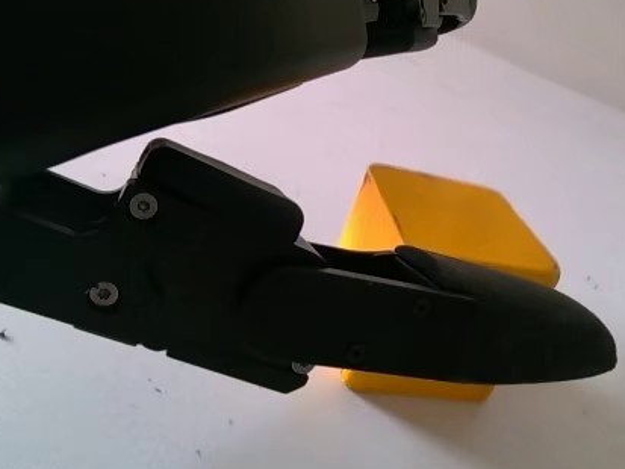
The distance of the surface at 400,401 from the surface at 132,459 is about 8 cm.
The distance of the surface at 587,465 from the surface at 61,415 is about 15 cm.
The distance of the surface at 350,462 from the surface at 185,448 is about 4 cm.
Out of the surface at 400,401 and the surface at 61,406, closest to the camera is the surface at 61,406.
